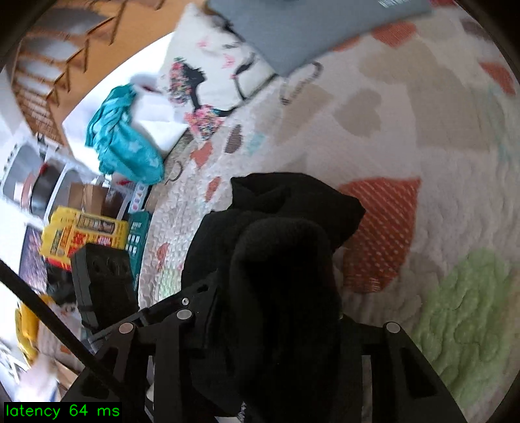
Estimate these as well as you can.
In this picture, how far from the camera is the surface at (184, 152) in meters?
0.69
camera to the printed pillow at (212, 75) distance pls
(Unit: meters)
0.39
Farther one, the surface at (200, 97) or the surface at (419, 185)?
surface at (200, 97)
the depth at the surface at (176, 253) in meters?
0.48
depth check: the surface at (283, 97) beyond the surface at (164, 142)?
No
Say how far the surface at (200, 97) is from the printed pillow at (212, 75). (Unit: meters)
0.08
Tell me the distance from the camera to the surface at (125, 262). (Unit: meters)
0.21
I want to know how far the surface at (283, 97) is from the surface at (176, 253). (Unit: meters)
0.43
